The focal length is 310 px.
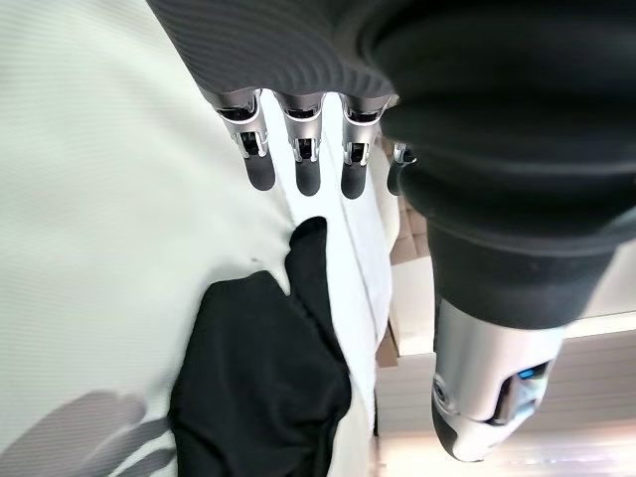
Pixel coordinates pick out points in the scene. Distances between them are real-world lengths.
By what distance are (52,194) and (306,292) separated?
13.81 inches

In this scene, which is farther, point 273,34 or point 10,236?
point 10,236

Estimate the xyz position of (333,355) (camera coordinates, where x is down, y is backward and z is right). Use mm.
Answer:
(159, -496, 12)

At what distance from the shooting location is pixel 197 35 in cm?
6.7

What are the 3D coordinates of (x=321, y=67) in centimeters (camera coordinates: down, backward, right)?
(-4.4, -7.2, -0.1)

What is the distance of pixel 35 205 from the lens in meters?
0.192

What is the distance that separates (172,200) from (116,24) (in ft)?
0.479

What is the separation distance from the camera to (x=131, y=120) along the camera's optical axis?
10.04 inches

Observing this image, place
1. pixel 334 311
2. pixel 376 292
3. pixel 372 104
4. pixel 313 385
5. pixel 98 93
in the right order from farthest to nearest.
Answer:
pixel 376 292 > pixel 334 311 > pixel 313 385 > pixel 98 93 > pixel 372 104

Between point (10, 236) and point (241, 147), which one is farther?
point (10, 236)

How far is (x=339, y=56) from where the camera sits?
0.065m

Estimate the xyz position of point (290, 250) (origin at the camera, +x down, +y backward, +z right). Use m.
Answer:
(-0.008, -0.503, -0.058)

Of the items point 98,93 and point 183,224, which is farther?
point 183,224

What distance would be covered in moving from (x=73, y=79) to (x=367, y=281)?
0.888 m

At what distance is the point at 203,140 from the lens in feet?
1.098

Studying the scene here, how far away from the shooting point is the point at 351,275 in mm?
853

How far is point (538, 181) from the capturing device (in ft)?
0.157

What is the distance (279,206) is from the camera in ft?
1.609

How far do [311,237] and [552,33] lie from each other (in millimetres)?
490

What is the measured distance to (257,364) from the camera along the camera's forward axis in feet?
1.183

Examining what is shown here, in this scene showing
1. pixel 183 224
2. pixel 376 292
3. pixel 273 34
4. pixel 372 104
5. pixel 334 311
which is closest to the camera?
pixel 273 34

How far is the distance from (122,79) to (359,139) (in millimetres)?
227

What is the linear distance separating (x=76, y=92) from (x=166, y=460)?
29.1 cm
